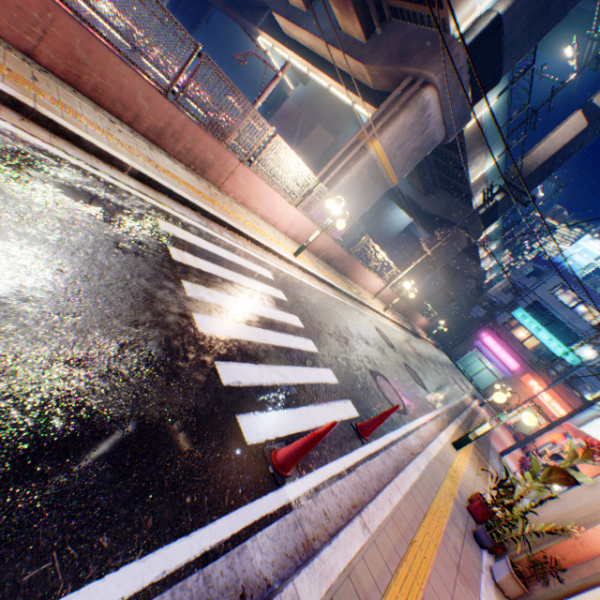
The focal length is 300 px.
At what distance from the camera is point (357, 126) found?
25062 mm

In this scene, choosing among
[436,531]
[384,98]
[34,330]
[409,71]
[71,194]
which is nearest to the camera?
[34,330]

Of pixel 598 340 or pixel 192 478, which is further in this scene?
pixel 598 340

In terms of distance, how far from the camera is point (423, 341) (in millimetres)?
26609

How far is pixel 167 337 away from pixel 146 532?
1.84 metres

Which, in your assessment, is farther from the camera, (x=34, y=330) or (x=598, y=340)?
(x=598, y=340)

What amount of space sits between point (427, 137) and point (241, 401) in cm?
1472

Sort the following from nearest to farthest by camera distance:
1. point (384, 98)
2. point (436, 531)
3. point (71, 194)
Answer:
1. point (71, 194)
2. point (436, 531)
3. point (384, 98)

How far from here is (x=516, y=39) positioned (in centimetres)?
1200

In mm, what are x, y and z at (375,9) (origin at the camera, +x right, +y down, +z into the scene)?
(3160, -12150, 12562)

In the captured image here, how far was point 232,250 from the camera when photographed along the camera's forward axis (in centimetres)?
684

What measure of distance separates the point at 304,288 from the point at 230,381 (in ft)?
19.0

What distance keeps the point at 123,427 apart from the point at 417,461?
5402 millimetres

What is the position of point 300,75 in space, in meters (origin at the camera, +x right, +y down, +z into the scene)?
(0.05, -21.70, 29.00)

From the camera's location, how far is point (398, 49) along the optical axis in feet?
40.3

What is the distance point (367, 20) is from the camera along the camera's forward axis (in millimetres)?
12719

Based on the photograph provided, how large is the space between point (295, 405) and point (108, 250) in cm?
319

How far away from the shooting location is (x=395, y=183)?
48.9ft

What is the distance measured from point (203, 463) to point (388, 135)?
13671 mm

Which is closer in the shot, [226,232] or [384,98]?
[226,232]

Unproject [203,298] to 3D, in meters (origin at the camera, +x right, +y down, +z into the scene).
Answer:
(-1.44, -0.02, 4.51)

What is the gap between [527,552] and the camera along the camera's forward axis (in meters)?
4.82

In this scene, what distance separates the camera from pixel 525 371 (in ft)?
111
